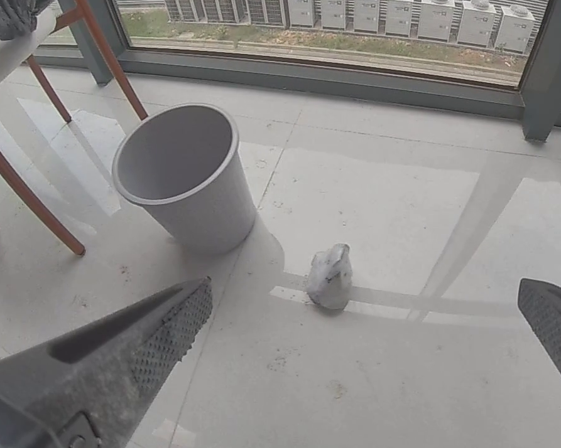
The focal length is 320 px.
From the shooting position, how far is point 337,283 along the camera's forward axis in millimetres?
572

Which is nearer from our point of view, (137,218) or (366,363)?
(366,363)

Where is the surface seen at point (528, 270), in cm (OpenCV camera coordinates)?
(48.6, 12.6, 55.4)

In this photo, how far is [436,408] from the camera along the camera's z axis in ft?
1.617

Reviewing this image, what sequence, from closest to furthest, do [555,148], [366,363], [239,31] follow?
[366,363] < [555,148] < [239,31]

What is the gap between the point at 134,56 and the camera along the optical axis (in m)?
1.094

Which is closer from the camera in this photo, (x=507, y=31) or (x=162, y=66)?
(x=507, y=31)

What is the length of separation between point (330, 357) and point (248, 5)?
0.905m

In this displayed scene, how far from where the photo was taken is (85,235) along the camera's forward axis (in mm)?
790

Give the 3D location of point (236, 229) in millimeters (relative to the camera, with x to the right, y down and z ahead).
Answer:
(-86, 11, 662)

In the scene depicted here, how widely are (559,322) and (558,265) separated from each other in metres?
0.682

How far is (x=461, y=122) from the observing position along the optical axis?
774mm

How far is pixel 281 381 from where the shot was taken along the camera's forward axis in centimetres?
57.1

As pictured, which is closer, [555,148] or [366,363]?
[366,363]

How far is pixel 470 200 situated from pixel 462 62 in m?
0.410

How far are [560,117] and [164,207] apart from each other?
1007 millimetres

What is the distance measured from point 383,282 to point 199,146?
17.70 inches

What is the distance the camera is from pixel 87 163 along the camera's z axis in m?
0.916

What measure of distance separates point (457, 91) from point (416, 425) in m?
0.805

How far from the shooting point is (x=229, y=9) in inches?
33.44

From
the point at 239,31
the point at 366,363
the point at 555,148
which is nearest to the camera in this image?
the point at 366,363

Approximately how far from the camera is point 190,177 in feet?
2.377

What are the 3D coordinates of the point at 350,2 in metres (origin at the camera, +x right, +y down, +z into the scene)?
(0.162, -0.568, 0.703)
